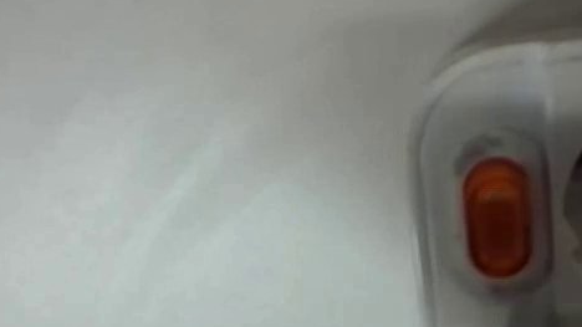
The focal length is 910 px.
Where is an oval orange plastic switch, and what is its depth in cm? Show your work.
Location: (498, 223)
Endpoints: (492, 158), (502, 278)
Span in the image = √((502 - 492)² + (278 - 158)²) = 120 px
Physical span ≈ 2.3 cm
Depth = focal length × physical span / span in the image = 910 × 2.3 / 120 = 17.4 cm
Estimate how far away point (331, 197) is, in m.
0.21
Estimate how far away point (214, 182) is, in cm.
20.8
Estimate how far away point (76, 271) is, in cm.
21.9
